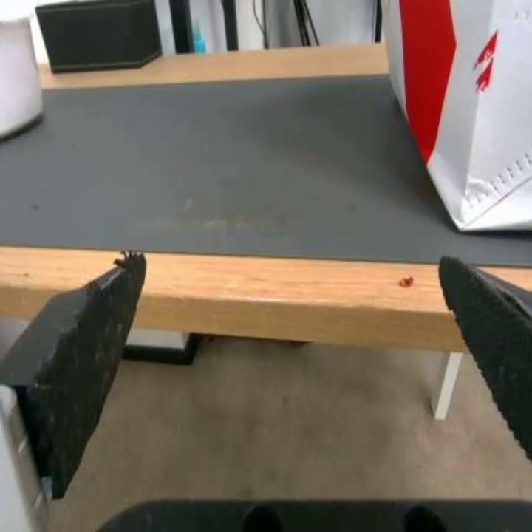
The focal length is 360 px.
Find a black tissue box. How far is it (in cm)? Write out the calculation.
Location: (97, 34)
Endpoints: (44, 38), (158, 31)
Size in pixels = √((158 − 44)² + (38 − 31)²) = 114 px
Physical size ≈ 22.5 cm
Depth = focal length × physical size ÷ size in pixels = 360 × 22.5 ÷ 114 = 71.1 cm
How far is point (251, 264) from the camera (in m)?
0.250
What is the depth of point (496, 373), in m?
0.096
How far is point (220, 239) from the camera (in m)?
0.268
